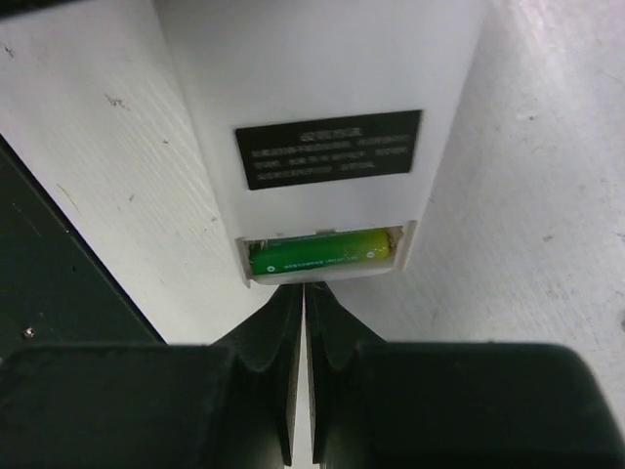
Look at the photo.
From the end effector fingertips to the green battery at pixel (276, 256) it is 1.5 inches.
